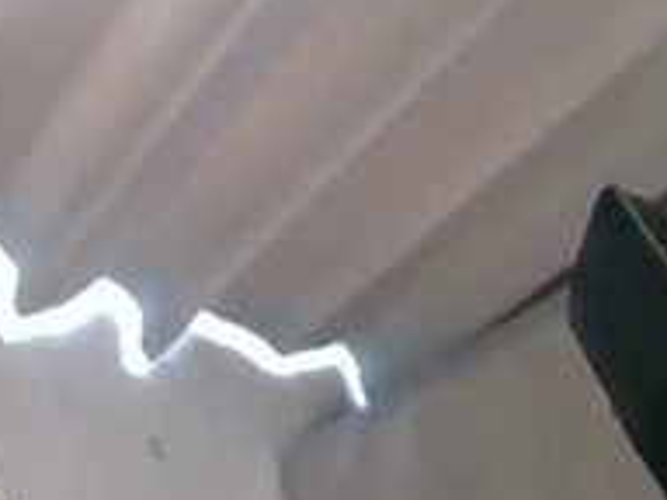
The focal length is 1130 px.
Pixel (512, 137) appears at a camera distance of 1.38 m.
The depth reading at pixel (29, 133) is 1.27 m.
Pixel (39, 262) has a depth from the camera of 1.42 m.
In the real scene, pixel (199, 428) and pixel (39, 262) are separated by 0.33 m, point to point.
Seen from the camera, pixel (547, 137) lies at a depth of 1.39 m.
